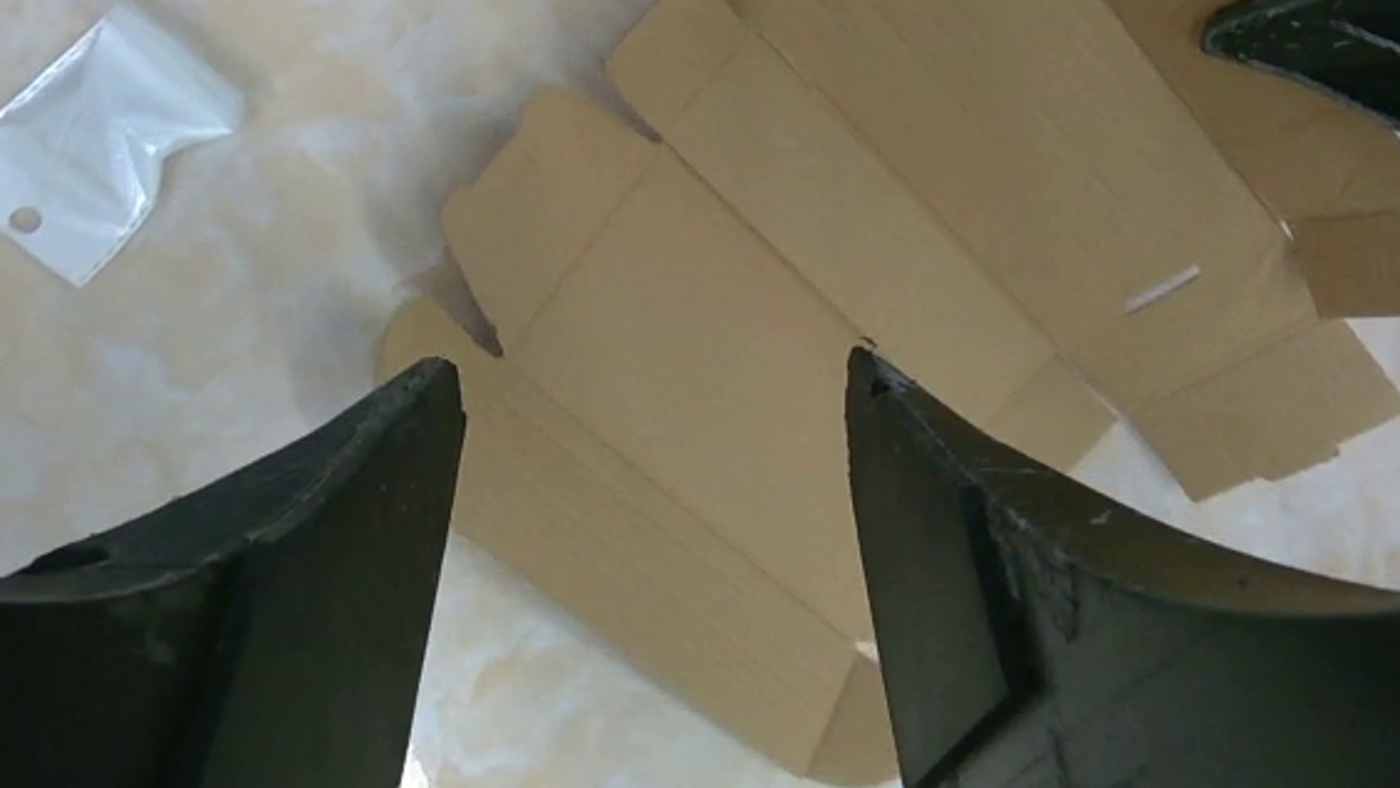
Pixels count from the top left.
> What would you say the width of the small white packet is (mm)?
around 49 mm
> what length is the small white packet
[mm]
around 73 mm
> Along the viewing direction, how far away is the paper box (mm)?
around 353 mm
